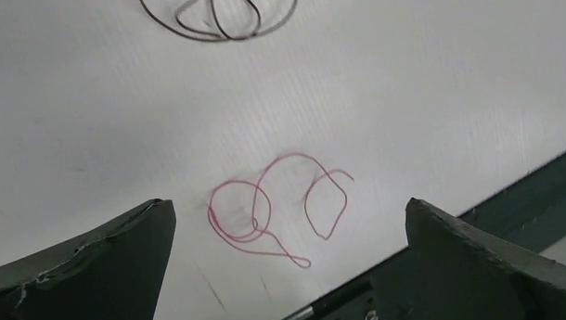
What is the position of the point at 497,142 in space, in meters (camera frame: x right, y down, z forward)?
(0.220, -0.018, 0.402)

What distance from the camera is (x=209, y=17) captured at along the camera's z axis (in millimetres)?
268

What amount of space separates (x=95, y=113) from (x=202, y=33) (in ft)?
0.295

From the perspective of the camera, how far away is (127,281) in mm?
109

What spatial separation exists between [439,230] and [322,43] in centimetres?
21.8

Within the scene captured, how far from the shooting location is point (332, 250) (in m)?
0.385

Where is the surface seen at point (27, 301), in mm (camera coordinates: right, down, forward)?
(-44, 24, 68)

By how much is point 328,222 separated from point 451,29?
7.89 inches

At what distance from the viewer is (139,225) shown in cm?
11.6

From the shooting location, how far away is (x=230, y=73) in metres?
0.287

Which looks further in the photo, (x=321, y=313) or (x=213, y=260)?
(x=321, y=313)

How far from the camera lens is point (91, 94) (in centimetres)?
26.3

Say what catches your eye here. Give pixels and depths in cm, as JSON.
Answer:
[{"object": "black base rail", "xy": [544, 165], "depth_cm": 44.1}]

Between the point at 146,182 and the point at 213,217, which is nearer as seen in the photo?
the point at 146,182

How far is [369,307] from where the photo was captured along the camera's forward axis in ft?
1.390

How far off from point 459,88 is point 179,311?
32.3 centimetres

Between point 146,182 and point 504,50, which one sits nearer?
point 146,182

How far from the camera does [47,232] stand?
0.944ft
